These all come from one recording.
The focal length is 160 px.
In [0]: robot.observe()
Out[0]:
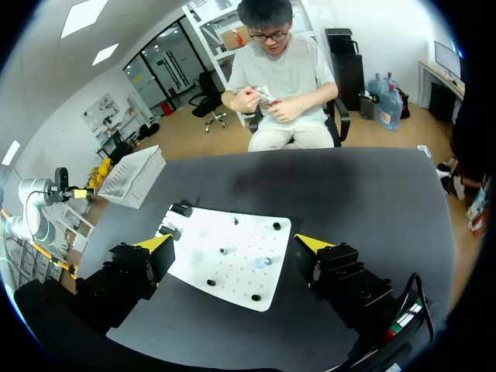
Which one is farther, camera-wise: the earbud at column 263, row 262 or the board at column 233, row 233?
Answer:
board
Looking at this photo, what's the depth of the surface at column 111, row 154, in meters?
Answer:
2.54
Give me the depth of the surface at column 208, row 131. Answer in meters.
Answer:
2.42
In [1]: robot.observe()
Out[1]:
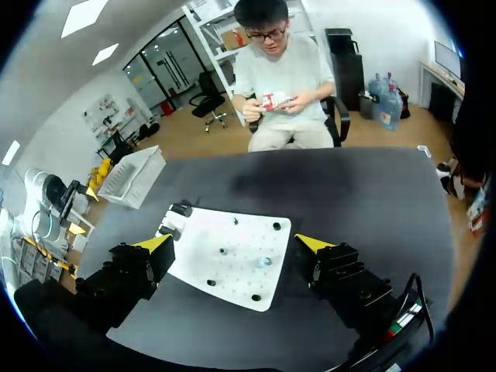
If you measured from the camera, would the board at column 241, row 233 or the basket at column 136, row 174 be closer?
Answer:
board
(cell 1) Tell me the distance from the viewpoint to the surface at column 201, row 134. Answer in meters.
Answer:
2.45
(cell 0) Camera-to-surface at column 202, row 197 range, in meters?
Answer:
0.39
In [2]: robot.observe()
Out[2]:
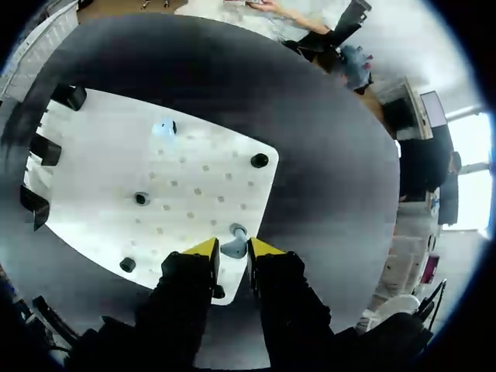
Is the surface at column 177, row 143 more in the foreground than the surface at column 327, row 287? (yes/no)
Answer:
Yes.
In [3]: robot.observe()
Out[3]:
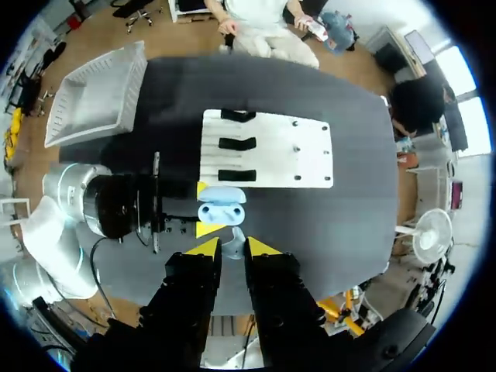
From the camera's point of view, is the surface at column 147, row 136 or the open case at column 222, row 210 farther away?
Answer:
surface at column 147, row 136
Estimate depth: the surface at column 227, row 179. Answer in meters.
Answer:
0.30
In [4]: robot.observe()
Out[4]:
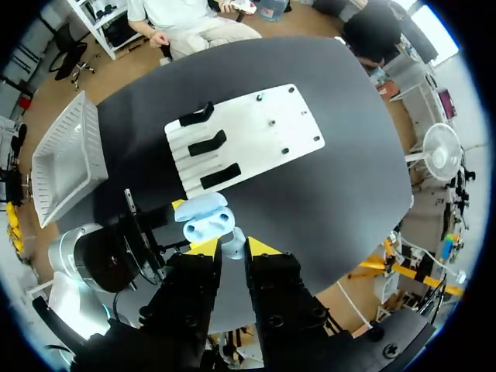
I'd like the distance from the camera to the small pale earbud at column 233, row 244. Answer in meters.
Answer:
0.12
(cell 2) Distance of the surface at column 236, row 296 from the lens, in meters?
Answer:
0.13
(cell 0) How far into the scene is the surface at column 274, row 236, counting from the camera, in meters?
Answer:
0.26
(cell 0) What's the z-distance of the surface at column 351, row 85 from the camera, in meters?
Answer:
1.32
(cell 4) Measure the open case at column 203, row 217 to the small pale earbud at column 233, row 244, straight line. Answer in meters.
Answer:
0.04
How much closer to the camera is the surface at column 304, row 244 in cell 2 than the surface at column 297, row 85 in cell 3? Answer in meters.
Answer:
0.19
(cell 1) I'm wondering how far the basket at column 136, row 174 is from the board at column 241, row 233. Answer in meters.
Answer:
0.40
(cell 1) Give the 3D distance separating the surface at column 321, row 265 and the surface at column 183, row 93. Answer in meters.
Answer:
4.85
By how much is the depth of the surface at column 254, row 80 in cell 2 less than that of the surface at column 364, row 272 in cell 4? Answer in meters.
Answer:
0.86
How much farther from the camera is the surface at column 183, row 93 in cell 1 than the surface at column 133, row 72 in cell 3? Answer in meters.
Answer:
3.68
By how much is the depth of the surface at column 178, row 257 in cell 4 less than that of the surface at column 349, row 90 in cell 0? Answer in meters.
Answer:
1.28
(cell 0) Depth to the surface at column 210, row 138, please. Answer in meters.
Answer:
2.24
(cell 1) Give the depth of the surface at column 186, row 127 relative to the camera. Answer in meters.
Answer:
2.93
